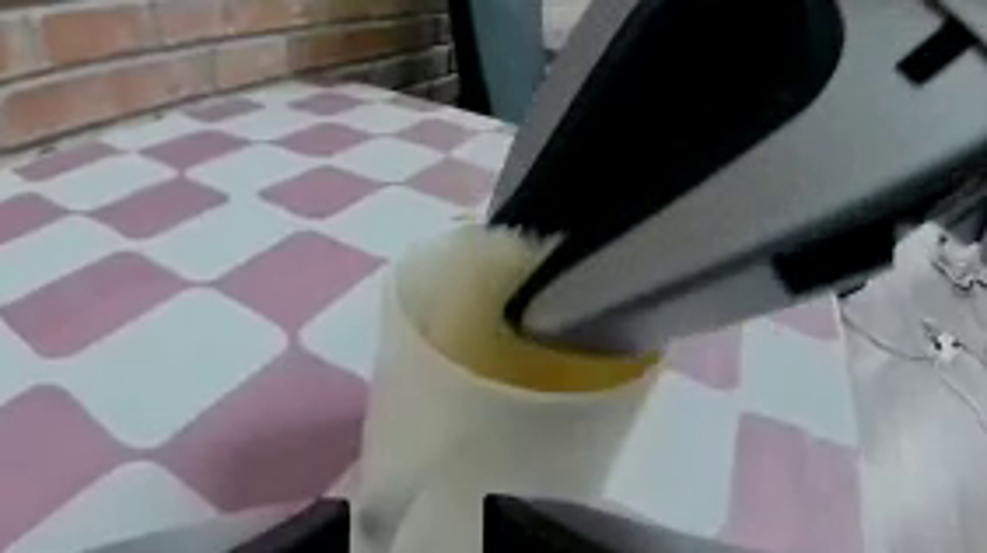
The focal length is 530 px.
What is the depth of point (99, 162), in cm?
40.3
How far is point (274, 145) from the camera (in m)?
0.467
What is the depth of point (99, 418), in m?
0.198
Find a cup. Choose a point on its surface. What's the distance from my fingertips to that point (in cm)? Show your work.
Where the fingertips would meet: pixel (455, 493), depth ~ 11.0 cm
Cup: pixel (456, 435), depth ~ 12.5 cm
Ahead = object depth - fingertip depth = 12.5 - 11.0 = 1.5 cm
Right of the fingertips ~ 0.1 cm
Down from the fingertips ~ -0.8 cm
Straight-line distance = sqrt(ahead**2 + right**2 + down**2) = sqrt(1.5**2 + 0.1**2 + (-0.8)**2) = 1.7 cm
